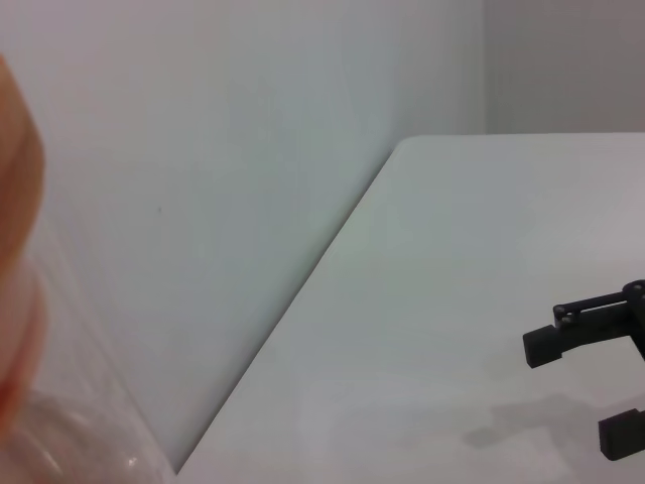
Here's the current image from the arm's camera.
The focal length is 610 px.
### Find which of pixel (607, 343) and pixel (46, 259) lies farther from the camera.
Pixel (607, 343).

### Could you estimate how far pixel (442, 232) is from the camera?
~63 cm.

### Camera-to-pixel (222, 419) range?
~48 cm.

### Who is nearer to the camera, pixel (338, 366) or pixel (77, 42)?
Pixel (77, 42).

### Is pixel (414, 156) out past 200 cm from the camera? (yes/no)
No.

